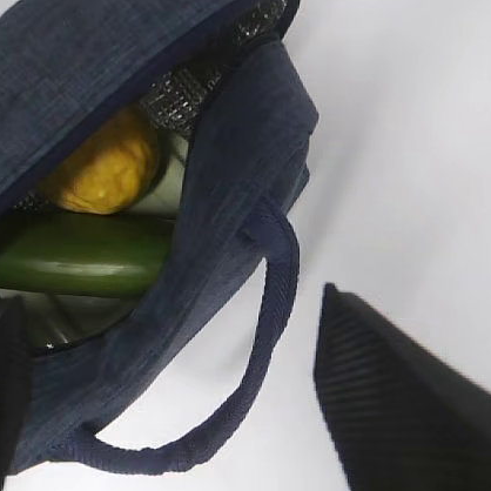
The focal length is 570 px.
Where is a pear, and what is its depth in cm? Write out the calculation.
Pixel: (103, 168)
Endpoints: (68, 209), (157, 129)
Size in the image = √((157 - 68)² + (209 - 129)²) = 120 px
Real size ≈ 6.0 cm
Distance from the camera = focal length × real size / size in the image = 570 × 6.0 / 120 = 28.5 cm
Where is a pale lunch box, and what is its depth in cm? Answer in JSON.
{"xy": [61, 317], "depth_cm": 29.1}
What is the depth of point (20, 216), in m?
0.28
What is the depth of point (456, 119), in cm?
39.0
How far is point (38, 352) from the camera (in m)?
0.23
